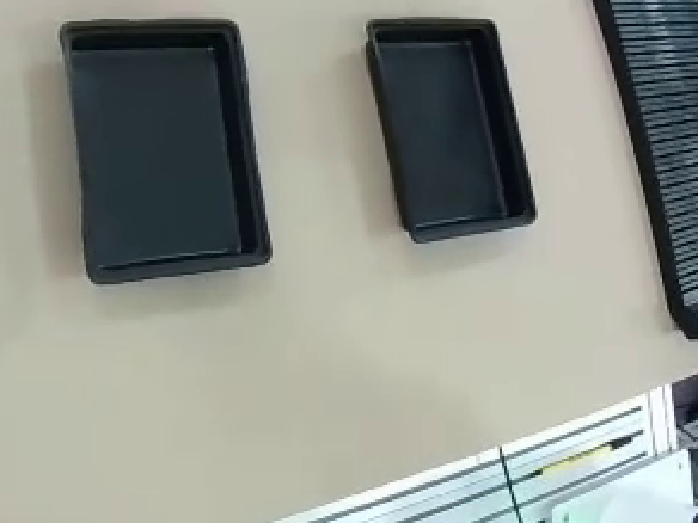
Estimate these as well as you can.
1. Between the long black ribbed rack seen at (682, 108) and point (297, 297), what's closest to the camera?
The nearer one is point (297, 297).
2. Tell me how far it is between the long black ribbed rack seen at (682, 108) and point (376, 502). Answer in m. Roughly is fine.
My estimate is 0.54 meters.
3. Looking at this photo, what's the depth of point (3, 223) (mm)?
573 millimeters.
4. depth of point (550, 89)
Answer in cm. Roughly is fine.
Looks like 83 centimeters.
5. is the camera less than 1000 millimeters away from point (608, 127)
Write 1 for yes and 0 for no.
1
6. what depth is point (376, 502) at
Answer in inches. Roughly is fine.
Roughly 33 inches from the viewpoint.
